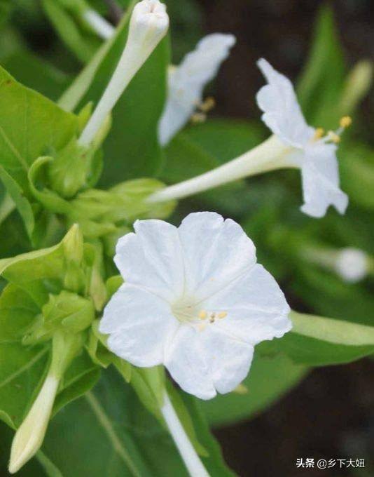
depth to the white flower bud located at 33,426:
17.6 centimeters.
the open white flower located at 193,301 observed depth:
18.5 centimeters.
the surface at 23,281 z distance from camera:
18.6 centimeters.
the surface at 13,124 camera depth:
18.9 centimeters.
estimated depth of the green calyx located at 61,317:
18.6 centimeters.
